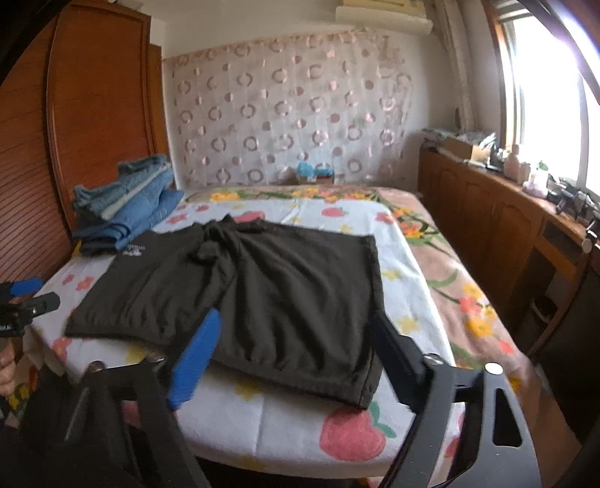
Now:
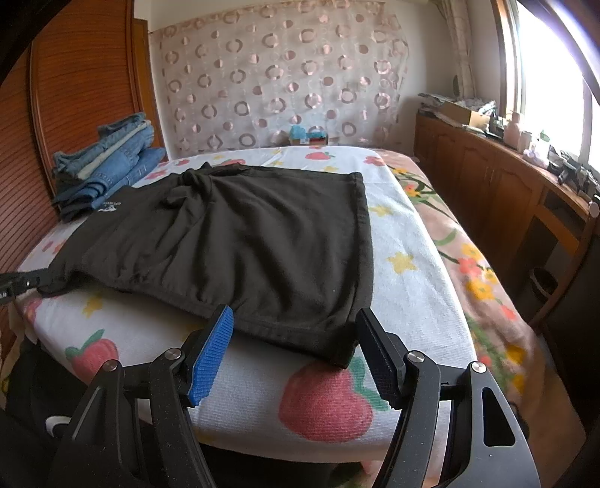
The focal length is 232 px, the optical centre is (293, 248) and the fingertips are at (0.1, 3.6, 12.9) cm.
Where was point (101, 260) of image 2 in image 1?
[140, 313]
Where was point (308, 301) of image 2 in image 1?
[337, 362]
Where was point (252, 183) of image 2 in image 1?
[278, 245]
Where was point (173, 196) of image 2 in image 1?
[203, 251]
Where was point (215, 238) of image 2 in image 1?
[252, 303]
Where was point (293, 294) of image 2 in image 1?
[325, 356]
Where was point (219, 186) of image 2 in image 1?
[247, 245]
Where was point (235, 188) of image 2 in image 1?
[262, 249]
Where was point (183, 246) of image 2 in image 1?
[223, 307]
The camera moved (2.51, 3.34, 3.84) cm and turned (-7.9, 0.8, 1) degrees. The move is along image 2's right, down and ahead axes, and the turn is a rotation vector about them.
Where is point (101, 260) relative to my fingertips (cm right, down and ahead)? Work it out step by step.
Same point in image 1: (140, 313)
Lens distortion: too large to triangulate
Depth ≈ 18.3 cm
Right of the camera ≈ -20.4 cm
Down from the camera ≈ 1.3 cm
From the fingertips = (right, down, depth) − fingertips = (-20.4, 1.3, 18.3) − (0.1, 3.6, 12.9) = (-20.5, -2.3, 5.4) cm
Between the fingers? no
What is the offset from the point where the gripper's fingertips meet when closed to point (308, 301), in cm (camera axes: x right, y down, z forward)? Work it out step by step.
Same point in image 1: (337, 362)
Lens distortion: too large to triangulate
Depth ≈ 13.9 cm
Right of the camera = (x − centre x) × depth ÷ focal length = (308 − 293) × 13.9 ÷ 232 = 0.9 cm
Down from the camera = (y − centre y) × depth ÷ focal length = (301 − 248) × 13.9 ÷ 232 = 3.2 cm
From the fingertips = (right, down, depth) − fingertips = (0.9, 3.2, 13.9) − (0.1, 3.6, 12.9) = (0.8, -0.4, 1.0) cm
Between the fingers? maybe
